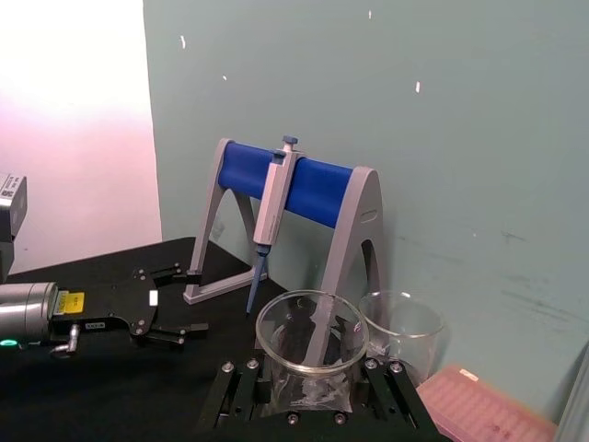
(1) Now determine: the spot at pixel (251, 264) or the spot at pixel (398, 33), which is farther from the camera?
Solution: the spot at pixel (251, 264)
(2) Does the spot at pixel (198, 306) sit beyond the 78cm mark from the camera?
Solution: no
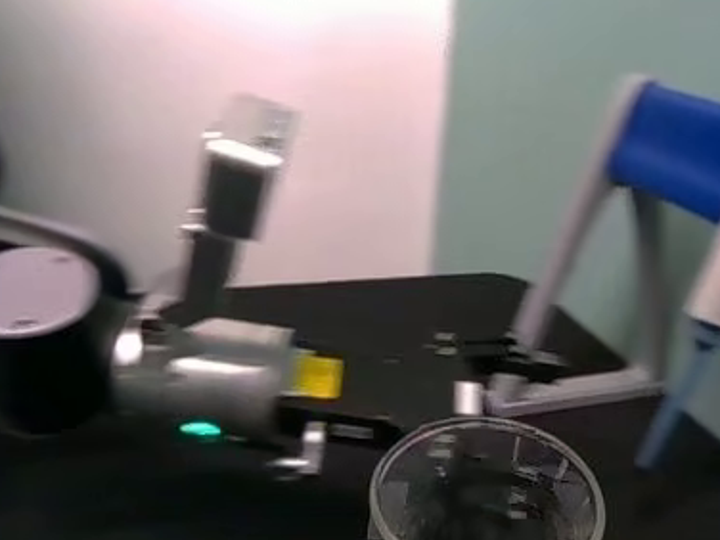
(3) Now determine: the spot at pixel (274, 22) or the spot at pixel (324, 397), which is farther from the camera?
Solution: the spot at pixel (274, 22)
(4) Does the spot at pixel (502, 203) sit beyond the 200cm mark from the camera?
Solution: no
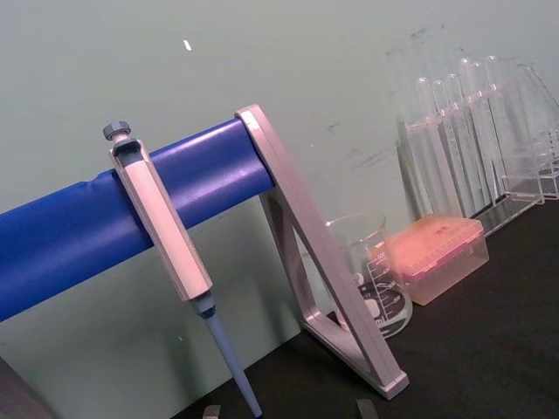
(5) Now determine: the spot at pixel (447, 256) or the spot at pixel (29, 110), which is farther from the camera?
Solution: the spot at pixel (447, 256)
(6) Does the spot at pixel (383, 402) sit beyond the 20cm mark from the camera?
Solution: yes
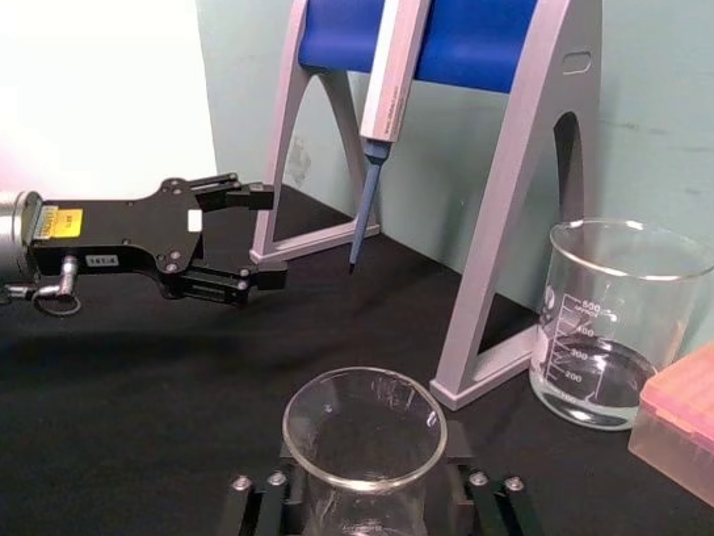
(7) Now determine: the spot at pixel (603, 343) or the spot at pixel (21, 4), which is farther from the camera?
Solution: the spot at pixel (21, 4)
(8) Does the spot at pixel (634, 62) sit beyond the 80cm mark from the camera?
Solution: no
